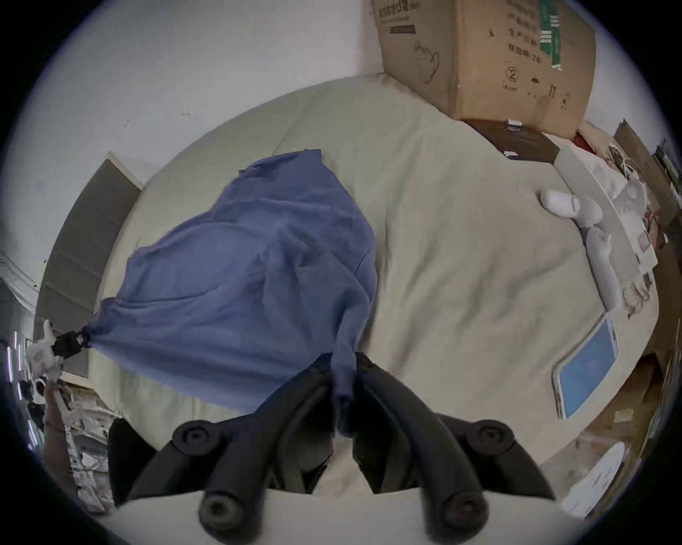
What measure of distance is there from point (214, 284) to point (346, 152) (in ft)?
0.959

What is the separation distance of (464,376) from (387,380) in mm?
130

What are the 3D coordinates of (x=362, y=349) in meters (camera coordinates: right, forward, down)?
(0.020, 0.177, 0.071)

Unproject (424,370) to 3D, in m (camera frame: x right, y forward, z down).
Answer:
(0.075, 0.158, 0.089)

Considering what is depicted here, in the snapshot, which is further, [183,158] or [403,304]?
[183,158]

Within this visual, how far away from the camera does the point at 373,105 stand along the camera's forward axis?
0.387 metres

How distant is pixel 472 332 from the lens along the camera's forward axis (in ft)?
0.528

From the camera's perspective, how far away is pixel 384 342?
6.95 inches

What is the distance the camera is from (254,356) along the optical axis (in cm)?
18.7

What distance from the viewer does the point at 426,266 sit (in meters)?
0.196

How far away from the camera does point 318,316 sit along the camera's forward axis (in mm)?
188

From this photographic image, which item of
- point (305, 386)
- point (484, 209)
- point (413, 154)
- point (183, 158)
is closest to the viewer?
point (305, 386)

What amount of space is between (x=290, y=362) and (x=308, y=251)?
0.388ft

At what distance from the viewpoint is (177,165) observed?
0.610m

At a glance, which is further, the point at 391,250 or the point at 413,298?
the point at 391,250

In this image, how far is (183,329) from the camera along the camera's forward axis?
21.4 cm

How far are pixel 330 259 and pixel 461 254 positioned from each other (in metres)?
0.143

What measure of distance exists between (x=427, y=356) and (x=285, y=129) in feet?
1.779

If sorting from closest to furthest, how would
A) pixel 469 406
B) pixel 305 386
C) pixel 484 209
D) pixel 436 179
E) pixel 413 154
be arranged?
pixel 305 386 < pixel 469 406 < pixel 484 209 < pixel 436 179 < pixel 413 154

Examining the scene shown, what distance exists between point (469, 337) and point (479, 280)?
0.061 m

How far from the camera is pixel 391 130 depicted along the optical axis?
31.4cm

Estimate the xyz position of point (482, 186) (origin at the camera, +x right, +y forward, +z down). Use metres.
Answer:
(0.202, 0.223, -0.123)

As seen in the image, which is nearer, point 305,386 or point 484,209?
point 305,386
